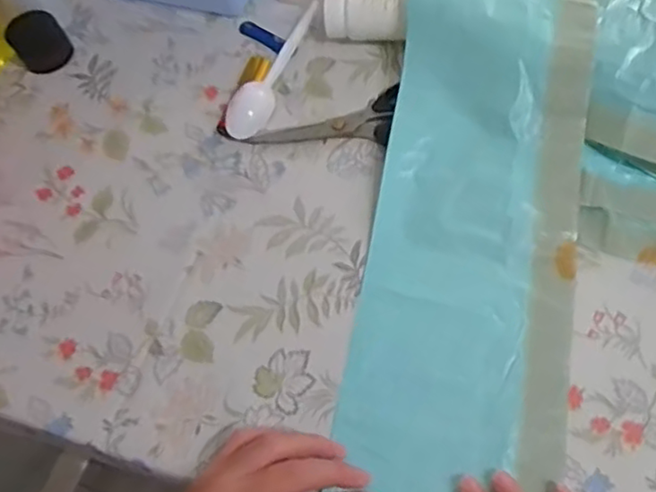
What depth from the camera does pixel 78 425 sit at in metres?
0.44

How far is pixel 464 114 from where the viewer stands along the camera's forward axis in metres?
0.48

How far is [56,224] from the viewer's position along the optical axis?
1.722 feet

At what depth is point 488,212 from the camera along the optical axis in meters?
0.46

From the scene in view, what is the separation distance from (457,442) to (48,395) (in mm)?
279

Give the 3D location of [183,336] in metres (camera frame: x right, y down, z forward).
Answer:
(-0.100, 0.064, 0.459)

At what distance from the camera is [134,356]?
0.46 meters

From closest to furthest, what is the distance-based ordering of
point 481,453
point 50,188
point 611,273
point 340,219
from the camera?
point 481,453, point 611,273, point 340,219, point 50,188

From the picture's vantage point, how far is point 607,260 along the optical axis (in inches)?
16.96

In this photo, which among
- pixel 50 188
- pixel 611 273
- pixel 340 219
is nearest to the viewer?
pixel 611 273

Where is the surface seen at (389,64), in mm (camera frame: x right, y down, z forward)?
(55, -157, 557)

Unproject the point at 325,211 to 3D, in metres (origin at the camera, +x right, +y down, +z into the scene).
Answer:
(0.000, -0.026, 0.488)

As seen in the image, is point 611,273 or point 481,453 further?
point 611,273

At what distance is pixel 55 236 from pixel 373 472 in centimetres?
31.0

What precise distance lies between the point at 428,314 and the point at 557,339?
3.49 inches

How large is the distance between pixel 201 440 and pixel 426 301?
174 millimetres

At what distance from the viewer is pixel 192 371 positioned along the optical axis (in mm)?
446

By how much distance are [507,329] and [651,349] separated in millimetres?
95

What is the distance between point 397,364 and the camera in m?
0.41

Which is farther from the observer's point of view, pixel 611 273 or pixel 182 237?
pixel 182 237

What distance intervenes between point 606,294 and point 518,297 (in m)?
0.06

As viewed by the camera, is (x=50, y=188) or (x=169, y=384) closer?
(x=169, y=384)

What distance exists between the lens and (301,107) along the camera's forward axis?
1.781 ft
